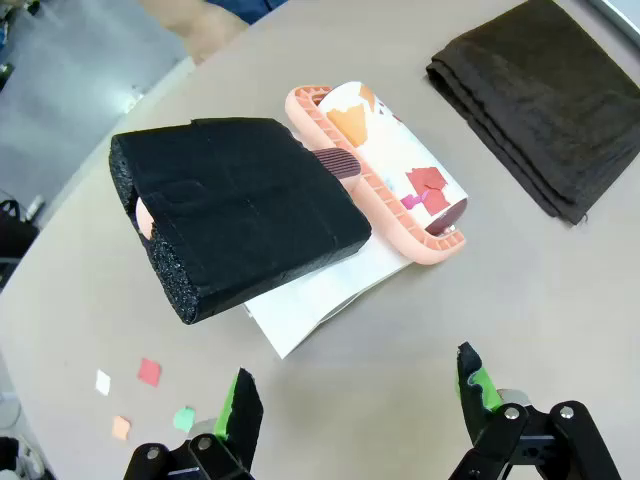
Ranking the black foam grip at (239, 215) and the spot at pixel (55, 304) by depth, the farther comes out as the spot at pixel (55, 304).
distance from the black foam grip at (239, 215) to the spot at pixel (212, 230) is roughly 13 millimeters
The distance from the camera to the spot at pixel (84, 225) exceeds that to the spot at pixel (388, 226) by 116 millimeters.
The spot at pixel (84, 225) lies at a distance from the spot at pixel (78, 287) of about 60 millimeters.
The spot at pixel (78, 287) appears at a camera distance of 290 millimeters.
